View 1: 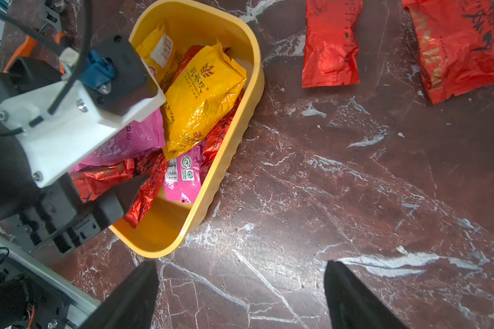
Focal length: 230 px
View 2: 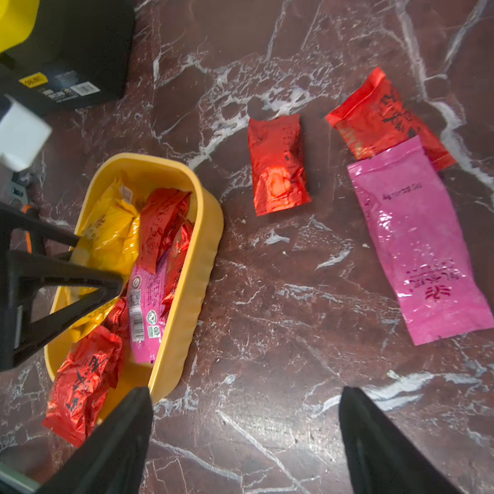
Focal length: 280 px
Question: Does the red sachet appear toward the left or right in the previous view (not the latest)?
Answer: left

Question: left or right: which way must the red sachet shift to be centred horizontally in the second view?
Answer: left

